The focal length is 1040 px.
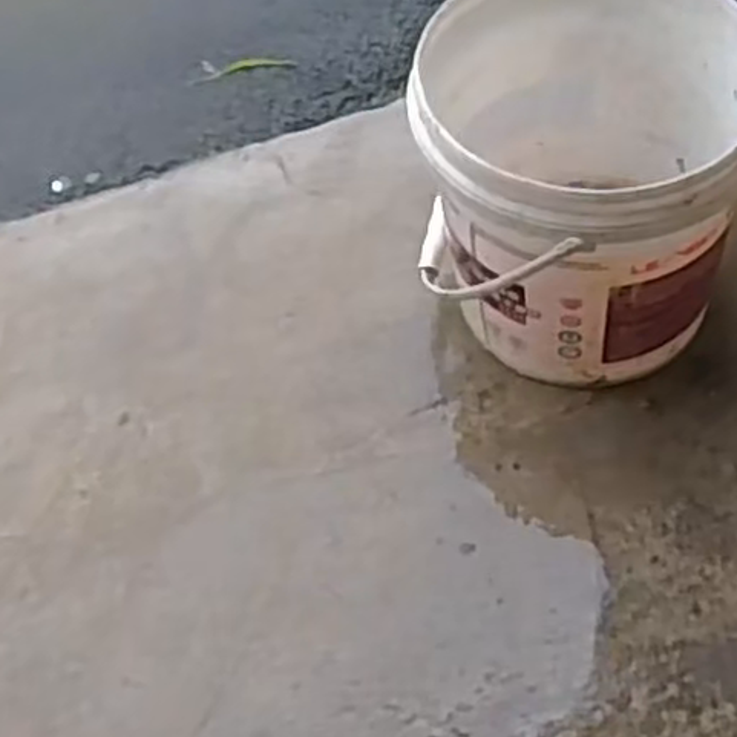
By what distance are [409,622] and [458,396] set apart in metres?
0.195

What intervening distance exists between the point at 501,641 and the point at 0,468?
44.0 cm

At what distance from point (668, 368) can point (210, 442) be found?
0.395 m

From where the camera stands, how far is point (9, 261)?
3.506 ft

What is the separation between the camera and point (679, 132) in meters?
0.893

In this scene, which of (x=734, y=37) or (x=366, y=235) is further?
(x=366, y=235)

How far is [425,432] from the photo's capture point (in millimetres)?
891

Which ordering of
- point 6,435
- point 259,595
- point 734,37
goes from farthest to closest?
point 6,435 → point 259,595 → point 734,37

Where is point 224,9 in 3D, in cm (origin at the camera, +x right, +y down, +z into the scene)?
(-18.1, -45.0, 129.8)

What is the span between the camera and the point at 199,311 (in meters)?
0.997

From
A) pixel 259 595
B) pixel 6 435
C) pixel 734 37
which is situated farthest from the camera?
pixel 6 435

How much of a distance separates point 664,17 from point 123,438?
1.889ft

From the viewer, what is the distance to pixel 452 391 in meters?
0.911

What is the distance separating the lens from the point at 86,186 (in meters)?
1.128

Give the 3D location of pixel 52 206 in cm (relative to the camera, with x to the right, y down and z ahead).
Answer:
(-31.6, -16.9, 110.6)

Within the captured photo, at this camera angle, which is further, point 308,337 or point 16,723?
point 308,337

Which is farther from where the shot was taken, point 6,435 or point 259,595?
point 6,435

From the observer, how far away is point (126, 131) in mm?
1167

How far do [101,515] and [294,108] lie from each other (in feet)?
1.611

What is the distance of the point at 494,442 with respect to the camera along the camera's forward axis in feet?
2.886

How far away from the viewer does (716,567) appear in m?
0.796

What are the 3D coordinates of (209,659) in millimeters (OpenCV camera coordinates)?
(-109, 204, 814)

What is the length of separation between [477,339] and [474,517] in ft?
0.550
